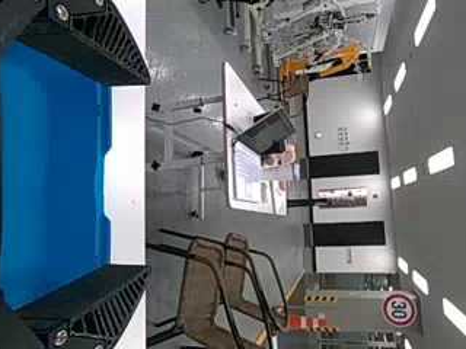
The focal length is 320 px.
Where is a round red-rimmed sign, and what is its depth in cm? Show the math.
Location: (399, 310)
Endpoints: (383, 309), (417, 309)
Apparent size = 417 - 383 = 34 px
Real size ~ 45.2 cm
Depth = focal length * real size / apparent size = 320 * 45.2 / 34 = 425.4 cm
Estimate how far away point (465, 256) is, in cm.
436.4
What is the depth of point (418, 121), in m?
6.083
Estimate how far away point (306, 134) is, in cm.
866.8
